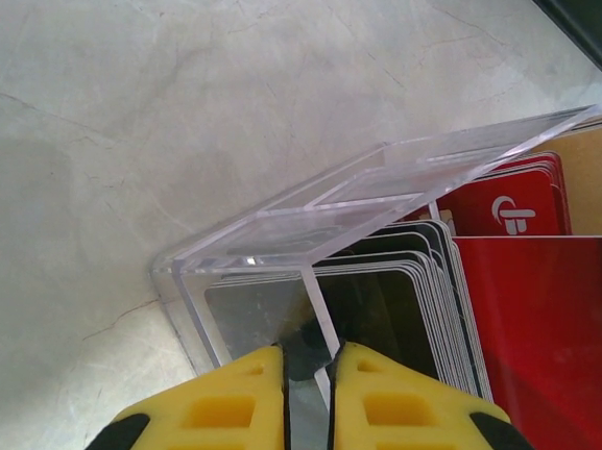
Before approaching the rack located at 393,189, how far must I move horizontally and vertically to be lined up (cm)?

right by 2.2 / up by 3.2

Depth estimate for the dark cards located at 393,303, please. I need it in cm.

8.3

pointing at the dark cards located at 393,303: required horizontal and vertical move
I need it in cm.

right by 1.8 / up by 2.0

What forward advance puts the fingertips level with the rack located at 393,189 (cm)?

2.9

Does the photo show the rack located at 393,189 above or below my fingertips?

above

